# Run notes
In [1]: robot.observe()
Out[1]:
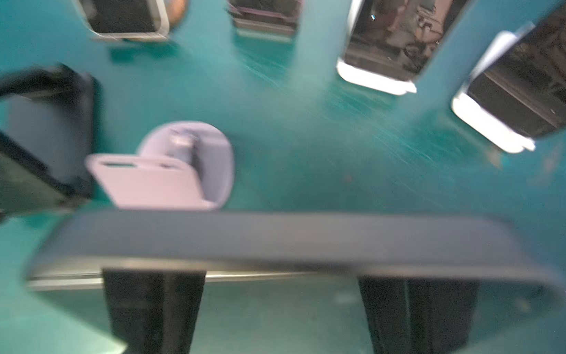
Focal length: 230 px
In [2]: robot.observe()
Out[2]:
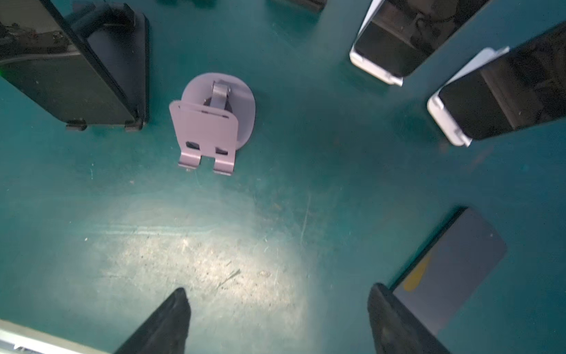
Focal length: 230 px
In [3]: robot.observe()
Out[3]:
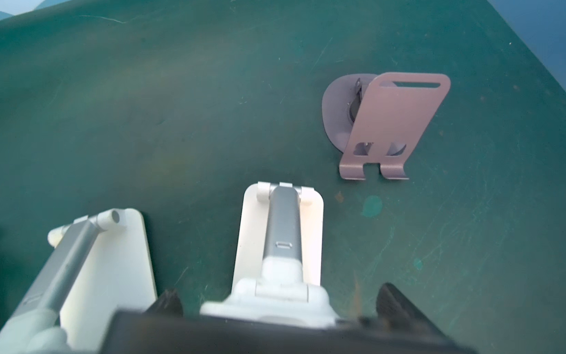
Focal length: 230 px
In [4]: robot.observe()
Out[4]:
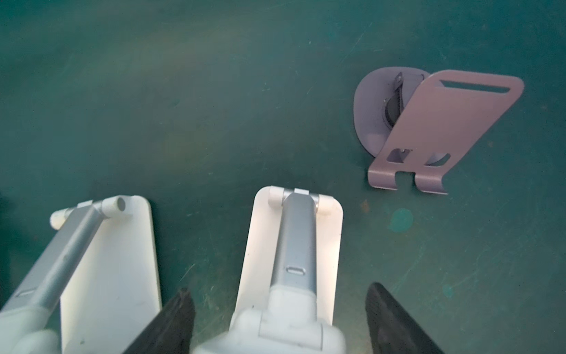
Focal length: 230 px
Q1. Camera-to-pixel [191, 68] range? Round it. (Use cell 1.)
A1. 0.22 m

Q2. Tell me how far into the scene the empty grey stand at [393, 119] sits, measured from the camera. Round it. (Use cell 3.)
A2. 0.17 m

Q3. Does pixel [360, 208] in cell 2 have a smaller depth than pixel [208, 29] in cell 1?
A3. No

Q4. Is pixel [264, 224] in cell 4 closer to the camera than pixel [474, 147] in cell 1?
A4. Yes

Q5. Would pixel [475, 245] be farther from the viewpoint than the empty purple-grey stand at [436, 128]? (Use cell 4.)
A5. Yes

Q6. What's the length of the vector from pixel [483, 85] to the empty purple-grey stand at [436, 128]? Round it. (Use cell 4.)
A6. 0.03 m

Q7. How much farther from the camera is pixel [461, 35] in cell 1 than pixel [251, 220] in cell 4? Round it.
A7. 0.08 m

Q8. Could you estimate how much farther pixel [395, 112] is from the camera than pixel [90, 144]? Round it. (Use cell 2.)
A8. 0.05 m

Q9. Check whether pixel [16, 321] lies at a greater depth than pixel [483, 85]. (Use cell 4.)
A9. No

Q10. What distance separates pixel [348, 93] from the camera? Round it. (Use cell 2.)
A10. 0.28 m

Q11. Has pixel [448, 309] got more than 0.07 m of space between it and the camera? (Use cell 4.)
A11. Yes

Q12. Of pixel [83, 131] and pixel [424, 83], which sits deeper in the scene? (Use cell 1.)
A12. Pixel [424, 83]

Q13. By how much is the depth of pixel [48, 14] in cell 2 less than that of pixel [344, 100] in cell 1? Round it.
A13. 0.10 m

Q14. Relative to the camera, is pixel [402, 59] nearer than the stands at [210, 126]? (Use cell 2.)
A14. No

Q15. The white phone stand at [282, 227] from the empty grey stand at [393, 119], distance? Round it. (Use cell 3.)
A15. 0.11 m

